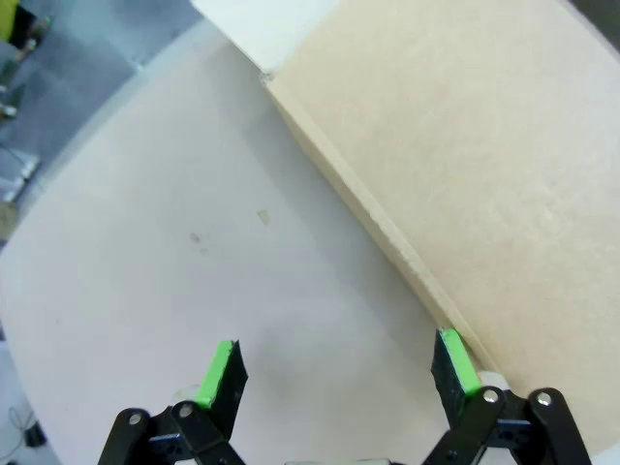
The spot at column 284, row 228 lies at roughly 0.26 m from the camera.
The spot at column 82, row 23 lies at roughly 1.51 m from the camera.
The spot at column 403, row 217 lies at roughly 0.14 m from the camera.
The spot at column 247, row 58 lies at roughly 0.28 m from the camera.
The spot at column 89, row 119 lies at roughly 1.37 m from the camera.
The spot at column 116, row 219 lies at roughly 0.28 m from the camera.
